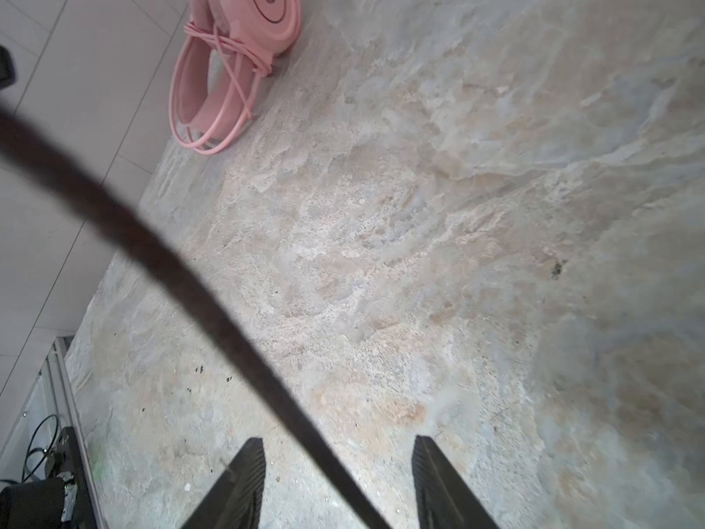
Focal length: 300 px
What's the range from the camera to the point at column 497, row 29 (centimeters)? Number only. 24.3
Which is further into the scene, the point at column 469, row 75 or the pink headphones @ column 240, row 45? pink headphones @ column 240, row 45
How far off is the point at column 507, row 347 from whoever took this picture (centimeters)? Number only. 17.4
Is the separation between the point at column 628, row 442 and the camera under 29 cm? yes
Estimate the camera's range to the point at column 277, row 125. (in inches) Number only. 14.1
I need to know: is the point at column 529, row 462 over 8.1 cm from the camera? yes
